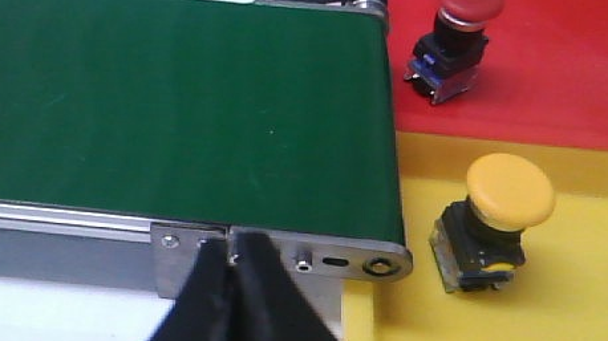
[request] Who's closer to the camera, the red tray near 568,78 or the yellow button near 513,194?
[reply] yellow button
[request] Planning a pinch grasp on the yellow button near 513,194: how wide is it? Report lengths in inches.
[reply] 1.4
